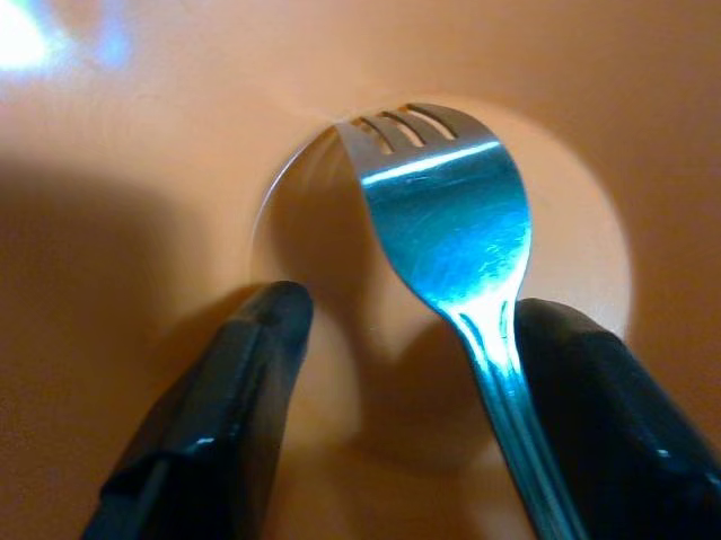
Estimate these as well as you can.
estimated depth of the metal fork seen at (446,213): 0.090 metres.
measured distance the surface at (49,237) to the metal fork seen at (446,213): 0.081 metres.
the surface at (240,392) distance from the surface at (300,170): 0.068 metres.
distance from the surface at (321,399) to the surface at (251,192): 0.054 metres.
the surface at (49,237) z distance from camera: 0.094 metres.
